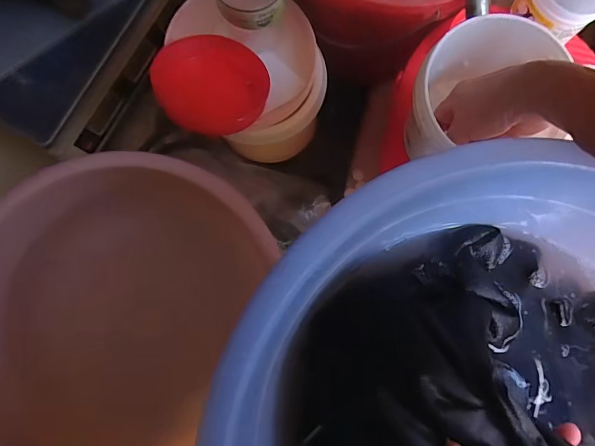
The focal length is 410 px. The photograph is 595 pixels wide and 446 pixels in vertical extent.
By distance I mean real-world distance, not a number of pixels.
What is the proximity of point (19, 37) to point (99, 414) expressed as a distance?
52.8 cm

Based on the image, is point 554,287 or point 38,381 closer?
point 554,287

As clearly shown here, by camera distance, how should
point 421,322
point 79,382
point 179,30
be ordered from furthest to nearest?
point 79,382, point 179,30, point 421,322

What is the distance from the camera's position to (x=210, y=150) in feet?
1.968

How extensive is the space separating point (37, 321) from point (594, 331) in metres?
0.619

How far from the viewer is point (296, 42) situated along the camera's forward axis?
1.591 ft

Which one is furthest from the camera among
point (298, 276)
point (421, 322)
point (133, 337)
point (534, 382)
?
point (133, 337)

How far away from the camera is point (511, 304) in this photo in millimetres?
336

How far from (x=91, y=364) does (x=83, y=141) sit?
31.8 centimetres

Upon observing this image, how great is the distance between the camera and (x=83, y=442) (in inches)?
24.52

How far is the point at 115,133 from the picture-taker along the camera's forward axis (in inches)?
23.62

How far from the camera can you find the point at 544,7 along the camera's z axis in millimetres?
402

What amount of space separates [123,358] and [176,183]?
333 millimetres

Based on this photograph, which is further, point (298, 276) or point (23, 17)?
point (23, 17)

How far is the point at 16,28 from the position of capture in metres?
0.543

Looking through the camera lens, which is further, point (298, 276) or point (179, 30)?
point (179, 30)

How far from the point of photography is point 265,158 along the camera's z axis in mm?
618

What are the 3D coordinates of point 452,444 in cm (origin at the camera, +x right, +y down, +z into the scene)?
(9.6, 13.7, 24.8)

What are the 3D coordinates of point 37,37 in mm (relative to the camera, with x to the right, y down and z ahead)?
(-322, -233, 546)

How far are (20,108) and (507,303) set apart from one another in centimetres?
59.6

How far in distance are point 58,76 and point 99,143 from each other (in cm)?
9.3

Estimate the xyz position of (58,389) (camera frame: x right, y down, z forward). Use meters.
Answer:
(-0.319, 0.223, 0.584)

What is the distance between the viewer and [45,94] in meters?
0.554
